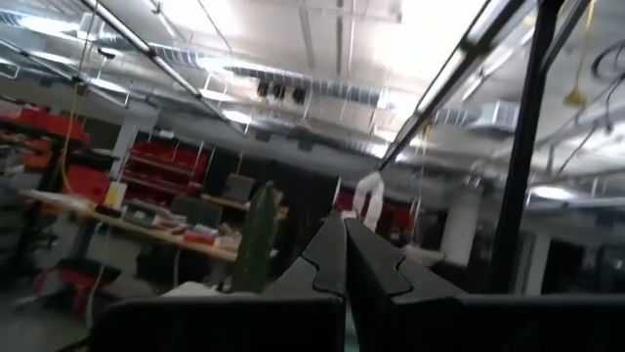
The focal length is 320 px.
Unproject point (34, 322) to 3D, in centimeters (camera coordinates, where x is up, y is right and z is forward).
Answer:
(-99.9, -195.2, 218.5)

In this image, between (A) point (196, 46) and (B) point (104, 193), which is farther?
(A) point (196, 46)

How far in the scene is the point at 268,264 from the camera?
60.9cm

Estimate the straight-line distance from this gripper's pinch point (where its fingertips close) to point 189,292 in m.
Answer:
0.32

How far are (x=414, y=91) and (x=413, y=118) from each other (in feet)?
2.41

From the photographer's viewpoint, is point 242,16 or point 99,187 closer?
point 99,187

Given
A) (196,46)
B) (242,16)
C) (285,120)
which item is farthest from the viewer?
(285,120)

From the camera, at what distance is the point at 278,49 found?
12.244 feet

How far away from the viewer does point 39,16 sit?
4132 mm

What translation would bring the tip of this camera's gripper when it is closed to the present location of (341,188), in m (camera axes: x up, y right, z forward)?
(-0.126, 0.408, 4.824)

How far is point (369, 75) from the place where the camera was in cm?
380.7

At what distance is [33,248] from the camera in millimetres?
2770

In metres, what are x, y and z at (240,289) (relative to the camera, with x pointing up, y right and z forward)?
(-0.204, -0.136, 0.580)

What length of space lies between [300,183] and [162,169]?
89.27 inches

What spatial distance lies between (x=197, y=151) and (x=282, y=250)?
214.9cm

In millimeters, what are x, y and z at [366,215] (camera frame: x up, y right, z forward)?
(-279, 397, 2403)

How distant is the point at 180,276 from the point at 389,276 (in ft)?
8.89

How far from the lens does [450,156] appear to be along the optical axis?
483.4 cm

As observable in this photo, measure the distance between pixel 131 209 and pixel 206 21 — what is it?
2.30m

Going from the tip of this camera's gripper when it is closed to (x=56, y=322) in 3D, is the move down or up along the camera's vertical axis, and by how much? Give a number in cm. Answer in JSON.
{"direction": "down", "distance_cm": 101.3}

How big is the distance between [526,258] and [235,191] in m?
4.47

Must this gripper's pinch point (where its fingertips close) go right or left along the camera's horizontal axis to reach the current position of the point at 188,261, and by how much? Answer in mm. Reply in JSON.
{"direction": "left", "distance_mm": 986}

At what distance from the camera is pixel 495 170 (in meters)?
4.66

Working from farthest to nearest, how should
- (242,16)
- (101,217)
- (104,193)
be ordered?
1. (242,16)
2. (104,193)
3. (101,217)

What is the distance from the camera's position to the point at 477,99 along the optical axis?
12.343 ft

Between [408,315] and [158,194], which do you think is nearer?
[408,315]

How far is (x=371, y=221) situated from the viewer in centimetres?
239.0
